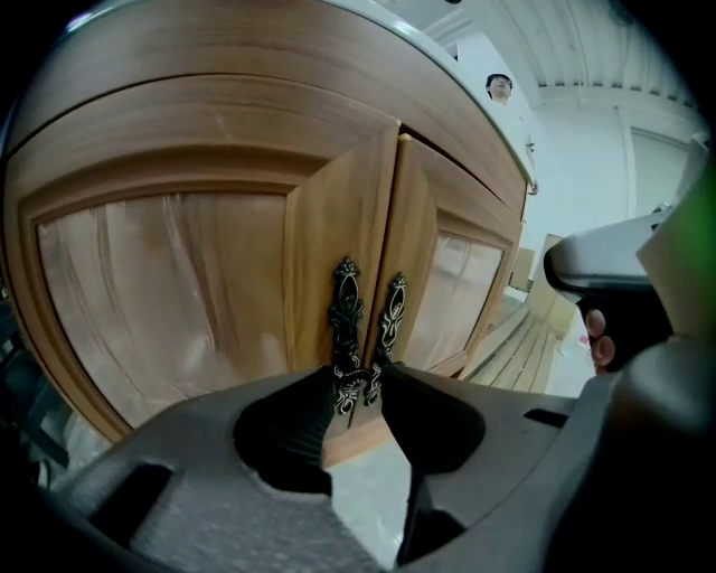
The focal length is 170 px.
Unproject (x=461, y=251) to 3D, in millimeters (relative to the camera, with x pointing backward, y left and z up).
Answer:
(-145, -99, 31)

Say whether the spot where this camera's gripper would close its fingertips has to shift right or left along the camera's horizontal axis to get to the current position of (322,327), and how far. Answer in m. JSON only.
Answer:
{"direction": "left", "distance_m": 0.030}

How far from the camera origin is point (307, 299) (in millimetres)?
94

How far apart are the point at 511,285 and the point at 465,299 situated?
7.064 feet

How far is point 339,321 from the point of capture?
98mm

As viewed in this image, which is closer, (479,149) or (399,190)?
(399,190)

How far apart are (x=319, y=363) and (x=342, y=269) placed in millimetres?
66

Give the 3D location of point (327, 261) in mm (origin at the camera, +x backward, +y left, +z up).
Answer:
(-90, 17, 12)

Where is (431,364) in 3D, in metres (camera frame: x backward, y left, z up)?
(-0.208, -0.101, -0.111)

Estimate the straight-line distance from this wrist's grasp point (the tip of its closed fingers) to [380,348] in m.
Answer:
0.012

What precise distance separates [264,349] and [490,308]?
1.019ft

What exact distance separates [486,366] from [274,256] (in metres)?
0.948

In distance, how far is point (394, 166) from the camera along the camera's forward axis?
0.262 ft

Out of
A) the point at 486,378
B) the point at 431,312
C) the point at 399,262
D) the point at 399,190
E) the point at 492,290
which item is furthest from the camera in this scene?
the point at 486,378

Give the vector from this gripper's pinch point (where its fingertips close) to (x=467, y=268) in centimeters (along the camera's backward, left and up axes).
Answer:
(-5.1, -10.9, 7.0)

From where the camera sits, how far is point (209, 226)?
6.3 centimetres

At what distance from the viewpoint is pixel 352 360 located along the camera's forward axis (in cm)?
10.5

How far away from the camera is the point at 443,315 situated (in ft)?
0.561

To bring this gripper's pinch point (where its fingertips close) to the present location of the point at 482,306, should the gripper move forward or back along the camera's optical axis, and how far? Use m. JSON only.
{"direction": "forward", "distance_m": 0.117}

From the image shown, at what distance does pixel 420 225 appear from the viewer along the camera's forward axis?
97mm

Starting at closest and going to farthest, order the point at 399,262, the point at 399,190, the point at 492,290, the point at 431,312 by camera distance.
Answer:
the point at 399,190, the point at 399,262, the point at 431,312, the point at 492,290

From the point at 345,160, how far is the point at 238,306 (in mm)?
96

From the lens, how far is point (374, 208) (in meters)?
0.090

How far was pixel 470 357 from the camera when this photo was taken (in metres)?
0.279

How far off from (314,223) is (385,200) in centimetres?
4.5

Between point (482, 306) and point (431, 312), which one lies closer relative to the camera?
point (431, 312)

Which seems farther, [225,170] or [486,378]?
[486,378]
